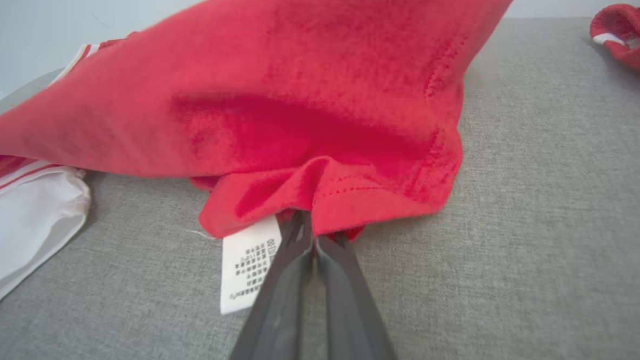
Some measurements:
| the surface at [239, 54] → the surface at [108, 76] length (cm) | 5 |
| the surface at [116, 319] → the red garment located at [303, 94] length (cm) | 11 |
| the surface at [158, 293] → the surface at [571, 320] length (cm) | 14 |
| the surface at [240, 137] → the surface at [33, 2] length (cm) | 77 |
